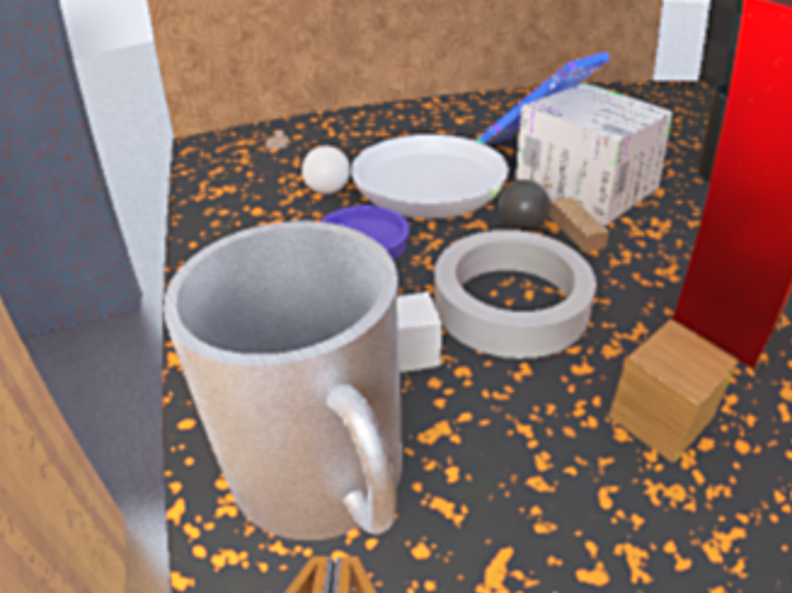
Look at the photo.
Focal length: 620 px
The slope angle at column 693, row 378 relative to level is 0°.
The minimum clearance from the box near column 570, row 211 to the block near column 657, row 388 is 12.9 cm.
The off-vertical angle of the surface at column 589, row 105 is 90°.
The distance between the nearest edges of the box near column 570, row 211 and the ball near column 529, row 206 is 0.8 cm.
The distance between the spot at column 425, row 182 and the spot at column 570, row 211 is 13.0 cm.
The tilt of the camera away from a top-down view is 52°.
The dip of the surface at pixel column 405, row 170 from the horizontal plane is 0°.
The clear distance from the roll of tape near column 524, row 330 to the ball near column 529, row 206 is 2.6 cm.
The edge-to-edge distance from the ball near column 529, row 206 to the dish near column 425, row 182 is 1.3 cm.
